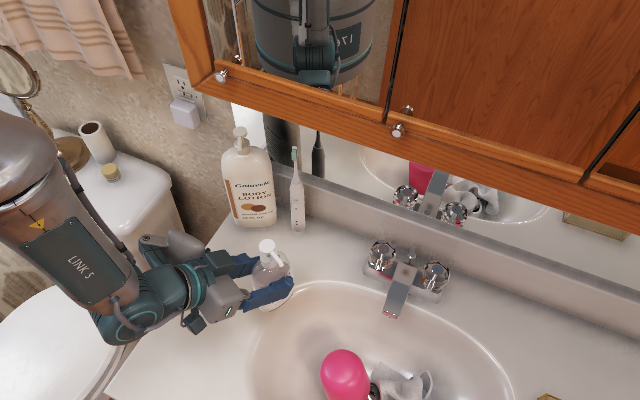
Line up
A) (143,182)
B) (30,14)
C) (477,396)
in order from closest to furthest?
(30,14) → (477,396) → (143,182)

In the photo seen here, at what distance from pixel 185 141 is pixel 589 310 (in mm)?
879

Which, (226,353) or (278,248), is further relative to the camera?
(278,248)

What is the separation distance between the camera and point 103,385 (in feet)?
3.77

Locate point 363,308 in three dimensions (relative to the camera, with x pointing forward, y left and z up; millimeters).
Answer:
(873, -88, -219)

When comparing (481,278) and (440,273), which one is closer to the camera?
(440,273)

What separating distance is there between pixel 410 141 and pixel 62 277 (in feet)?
1.29

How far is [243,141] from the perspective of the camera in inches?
29.42

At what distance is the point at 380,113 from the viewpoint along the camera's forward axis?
500 mm

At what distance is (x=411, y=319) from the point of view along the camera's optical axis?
0.84m

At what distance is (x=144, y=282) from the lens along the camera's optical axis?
1.736ft

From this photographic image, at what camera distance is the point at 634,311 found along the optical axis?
0.74 metres

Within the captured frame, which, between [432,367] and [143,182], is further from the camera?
[143,182]

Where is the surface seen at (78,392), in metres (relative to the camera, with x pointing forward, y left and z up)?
(1.105, 0.618, -0.493)

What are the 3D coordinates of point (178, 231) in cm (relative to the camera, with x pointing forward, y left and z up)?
(61.9, 20.3, -4.5)

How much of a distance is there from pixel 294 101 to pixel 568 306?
0.64m

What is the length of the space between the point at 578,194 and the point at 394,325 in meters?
0.49

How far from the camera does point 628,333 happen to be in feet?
2.58

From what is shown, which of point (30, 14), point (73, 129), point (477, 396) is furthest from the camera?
point (73, 129)

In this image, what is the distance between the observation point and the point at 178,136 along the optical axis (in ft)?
3.17

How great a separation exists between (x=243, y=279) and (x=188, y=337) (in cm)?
14.5

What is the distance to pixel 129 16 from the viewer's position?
0.75 metres

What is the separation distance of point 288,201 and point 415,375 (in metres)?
0.43
